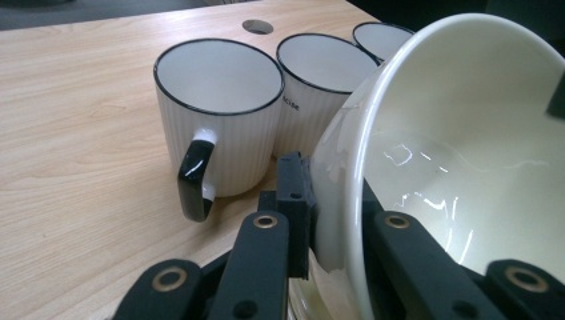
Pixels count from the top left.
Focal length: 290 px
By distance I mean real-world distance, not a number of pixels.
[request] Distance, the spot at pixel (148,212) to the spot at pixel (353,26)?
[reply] 46.8 centimeters.
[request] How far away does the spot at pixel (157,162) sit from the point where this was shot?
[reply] 25.3 centimeters.
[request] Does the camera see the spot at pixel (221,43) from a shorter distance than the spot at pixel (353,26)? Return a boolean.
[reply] True
